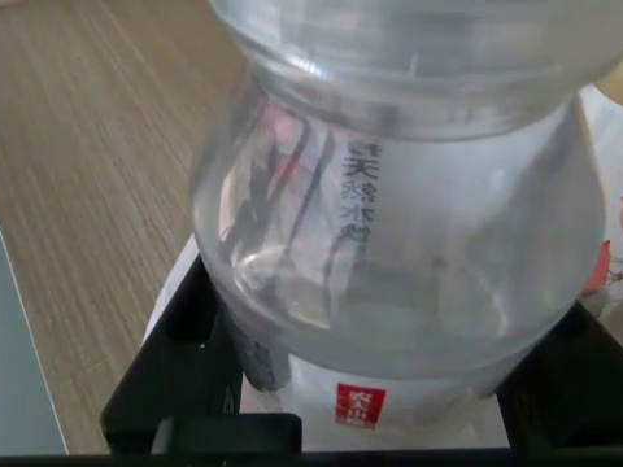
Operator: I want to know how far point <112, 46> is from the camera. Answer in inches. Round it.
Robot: Somewhere near 14 inches.
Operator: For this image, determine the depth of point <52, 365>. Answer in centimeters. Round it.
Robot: The camera is 21 centimeters from point <52, 365>.
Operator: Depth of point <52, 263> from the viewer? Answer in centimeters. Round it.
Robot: Close to 24 centimeters.
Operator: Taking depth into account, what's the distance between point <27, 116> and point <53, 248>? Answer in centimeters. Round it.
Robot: Estimated: 13 centimeters.
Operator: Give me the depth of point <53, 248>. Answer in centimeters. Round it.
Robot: Roughly 25 centimeters from the viewpoint.
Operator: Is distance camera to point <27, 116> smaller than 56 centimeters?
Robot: yes
